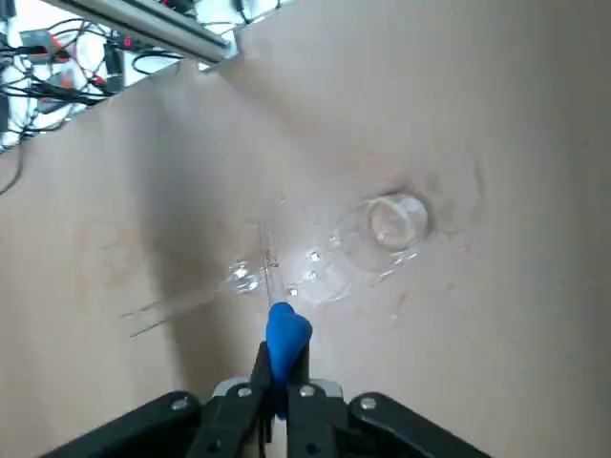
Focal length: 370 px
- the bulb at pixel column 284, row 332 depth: 5.5 inches
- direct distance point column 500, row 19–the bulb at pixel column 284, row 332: 18.8 inches
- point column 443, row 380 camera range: 20.7 inches
